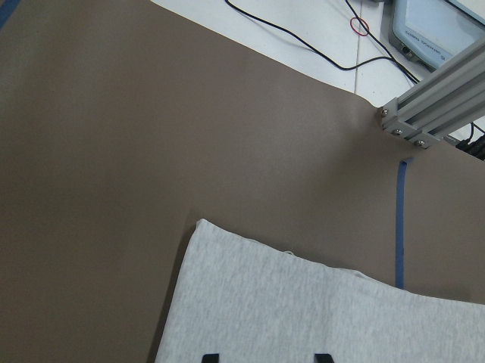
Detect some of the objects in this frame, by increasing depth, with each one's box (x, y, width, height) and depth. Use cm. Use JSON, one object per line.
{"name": "light gray cloth", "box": [156, 220, 329, 143], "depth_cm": 27.0}
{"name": "blue tape strip", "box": [396, 158, 17, 131], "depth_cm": 38.5}
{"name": "white electronic device", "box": [390, 0, 95, 69], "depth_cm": 66.5}

